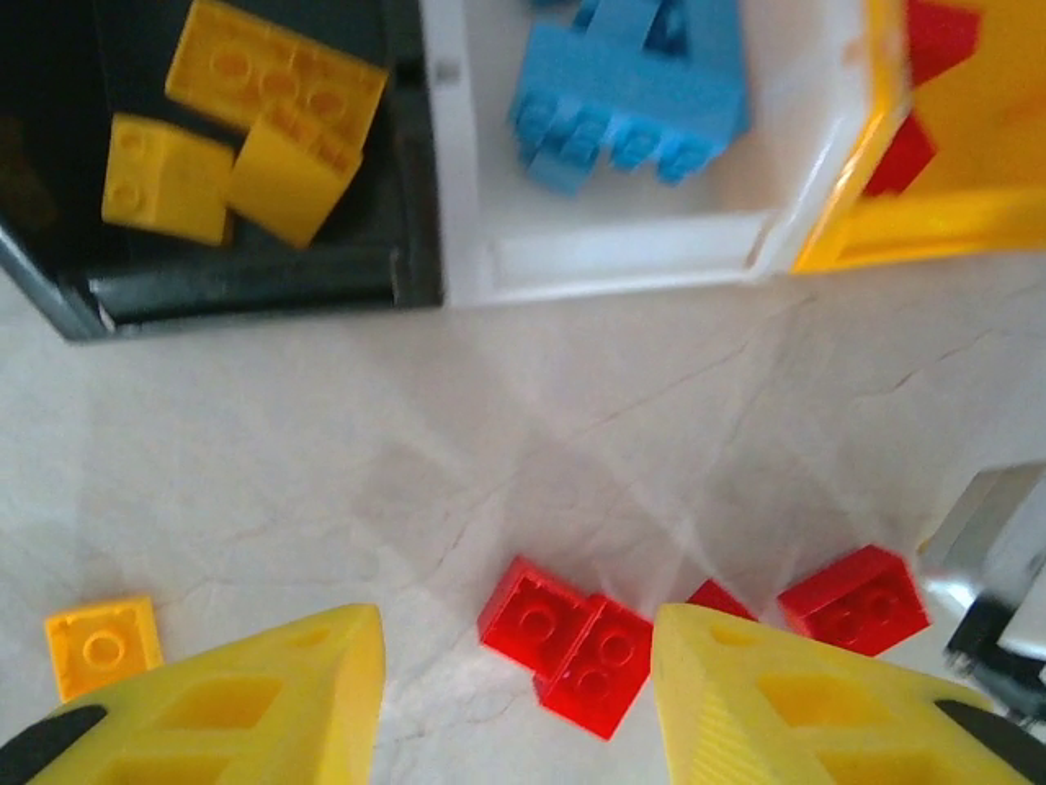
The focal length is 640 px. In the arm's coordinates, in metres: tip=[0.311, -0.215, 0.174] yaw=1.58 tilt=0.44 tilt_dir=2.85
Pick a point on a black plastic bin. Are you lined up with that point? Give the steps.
Black plastic bin: at (245, 295)
Where the gripper would land: (457, 473)
Offset right in the picture ~ -0.067 m
Offset up in the picture ~ 0.064 m
Picture right, in the arm's axes = (cos(yaw), sin(yaw)) = (cos(1.58), sin(1.58)) = (-0.009, 1.000)
Picture up, in the arm's axes = (-sin(yaw), cos(yaw)) = (-1.000, -0.009)
Move = offset right * picture right + offset up * picture up = -0.067 * (-0.009, 1.000) + 0.064 * (-1.000, -0.009) = (-0.063, -0.068) m
Goal = tip + move = (0.311, -0.215) + (-0.063, -0.068) = (0.248, -0.283) m
Length of the move = sqrt((-0.063)**2 + (-0.068)**2) = 0.093 m
Lined up (within 0.02 m)? 0.093 >= 0.02, so no
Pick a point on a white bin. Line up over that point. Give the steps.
White bin: at (621, 254)
Where the gripper would land: (457, 473)
Offset right in the picture ~ 0.052 m
Offset up in the picture ~ 0.077 m
Picture right, in the arm's axes = (cos(yaw), sin(yaw)) = (cos(1.58), sin(1.58)) = (-0.009, 1.000)
Picture up, in the arm's axes = (-sin(yaw), cos(yaw)) = (-1.000, -0.009)
Move = offset right * picture right + offset up * picture up = 0.052 * (-0.009, 1.000) + 0.077 * (-1.000, -0.009) = (-0.077, 0.051) m
Goal = tip + move = (0.311, -0.215) + (-0.077, 0.051) = (0.234, -0.164) m
Length of the move = sqrt((-0.077)**2 + 0.051**2) = 0.092 m
Lined up already (within 0.02 m)? 0.092 >= 0.02, so no
